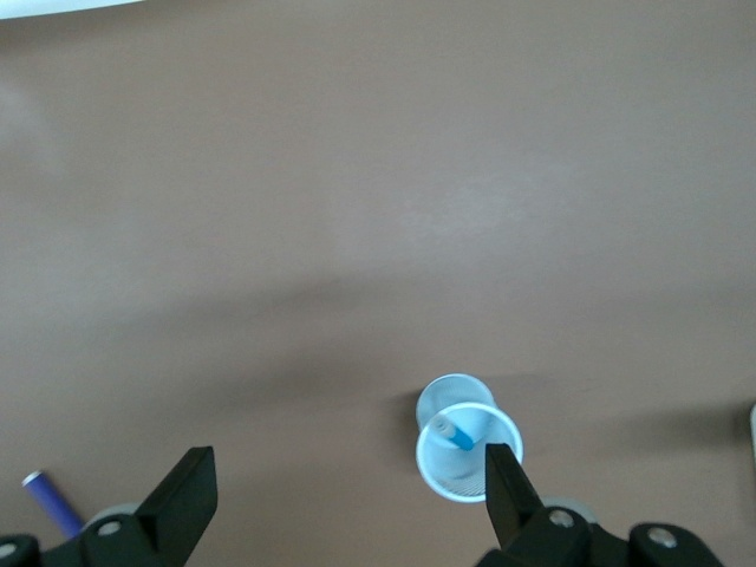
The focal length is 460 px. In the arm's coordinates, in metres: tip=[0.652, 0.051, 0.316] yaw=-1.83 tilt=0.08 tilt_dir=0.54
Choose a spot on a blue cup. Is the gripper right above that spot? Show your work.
Blue cup: pixel (471, 470)
Spot straight below the gripper: (384, 324)
Error right in the image: about 0.083 m
Error up in the image: about -0.134 m
Image right, in the arm's axes = (cos(yaw), sin(yaw)) = (cos(-1.83), sin(-1.83)) = (-0.256, -0.967)
Image up, in the arm's axes = (-sin(yaw), cos(yaw)) = (0.967, -0.256)
Move = error right * image right + error up * image up = 0.083 * (-0.256, -0.967) + (-0.134) * (0.967, -0.256) = (-0.151, -0.046) m
Target = tip + move = (0.652, 0.051) + (-0.151, -0.046) = (0.501, 0.005) m
Distance to move = sqrt((-0.151)^2 + (-0.046)^2) = 0.158 m
Lined up (within 0.02 m)? 0.158 >= 0.02, so no
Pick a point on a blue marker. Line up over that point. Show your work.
Blue marker: pixel (453, 431)
Spot straight below the gripper: (384, 324)
Error right in the image: about 0.070 m
Error up in the image: about -0.113 m
Image right, in the arm's axes = (cos(yaw), sin(yaw)) = (cos(-1.83), sin(-1.83)) = (-0.256, -0.967)
Image up, in the arm's axes = (-sin(yaw), cos(yaw)) = (0.967, -0.256)
Move = error right * image right + error up * image up = 0.070 * (-0.256, -0.967) + (-0.113) * (0.967, -0.256) = (-0.127, -0.039) m
Target = tip + move = (0.652, 0.051) + (-0.127, -0.039) = (0.525, 0.012) m
Distance to move = sqrt((-0.127)^2 + (-0.039)^2) = 0.133 m
Lined up already (within 0.02 m)? 0.133 >= 0.02, so no
